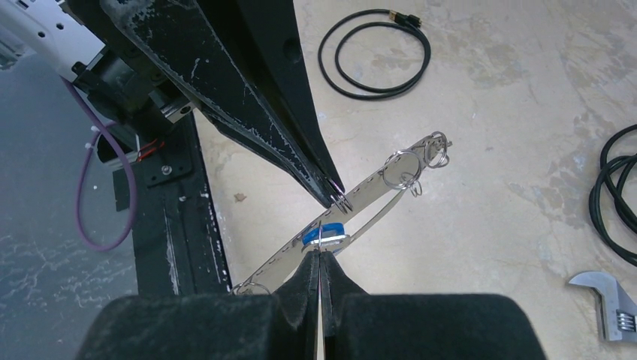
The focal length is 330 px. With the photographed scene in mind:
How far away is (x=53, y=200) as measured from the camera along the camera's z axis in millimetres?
464

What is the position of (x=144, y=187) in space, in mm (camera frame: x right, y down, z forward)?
(-253, 5, 456)

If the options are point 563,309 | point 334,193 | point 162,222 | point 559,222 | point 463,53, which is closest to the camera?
point 334,193

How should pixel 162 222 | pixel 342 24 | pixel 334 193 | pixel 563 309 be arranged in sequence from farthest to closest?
pixel 342 24 > pixel 162 222 > pixel 563 309 > pixel 334 193

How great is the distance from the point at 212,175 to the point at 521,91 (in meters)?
0.454

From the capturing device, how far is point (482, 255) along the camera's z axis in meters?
0.379

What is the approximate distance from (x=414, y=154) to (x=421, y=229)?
0.238 m

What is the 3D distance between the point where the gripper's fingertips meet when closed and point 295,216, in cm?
27.7

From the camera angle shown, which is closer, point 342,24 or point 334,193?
point 334,193

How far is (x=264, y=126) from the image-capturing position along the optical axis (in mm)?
133

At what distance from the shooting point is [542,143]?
42.4 centimetres

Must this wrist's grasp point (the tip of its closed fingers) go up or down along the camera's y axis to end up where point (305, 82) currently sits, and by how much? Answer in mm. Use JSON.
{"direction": "up", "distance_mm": 68}

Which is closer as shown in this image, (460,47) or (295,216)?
(295,216)

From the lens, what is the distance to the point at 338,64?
19.94 inches

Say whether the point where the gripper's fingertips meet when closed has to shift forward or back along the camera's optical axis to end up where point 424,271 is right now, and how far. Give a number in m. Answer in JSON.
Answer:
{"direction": "forward", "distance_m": 0.231}

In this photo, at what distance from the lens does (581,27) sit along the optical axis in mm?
489

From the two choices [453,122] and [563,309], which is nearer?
[563,309]

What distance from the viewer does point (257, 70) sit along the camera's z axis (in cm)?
12.4

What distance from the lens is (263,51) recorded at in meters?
0.117

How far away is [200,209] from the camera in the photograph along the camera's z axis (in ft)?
1.441

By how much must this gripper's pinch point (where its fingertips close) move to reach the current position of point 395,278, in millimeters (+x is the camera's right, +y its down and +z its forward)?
(85, 84, 232)

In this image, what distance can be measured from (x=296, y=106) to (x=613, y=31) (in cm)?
59.4

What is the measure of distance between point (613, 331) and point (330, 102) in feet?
1.377

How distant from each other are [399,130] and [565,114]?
0.734ft

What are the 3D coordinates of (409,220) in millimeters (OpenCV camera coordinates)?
(104, 45, 404)

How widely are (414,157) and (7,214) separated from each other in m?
0.584

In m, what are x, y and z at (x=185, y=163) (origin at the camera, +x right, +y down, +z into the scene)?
(-0.197, -0.029, 0.459)
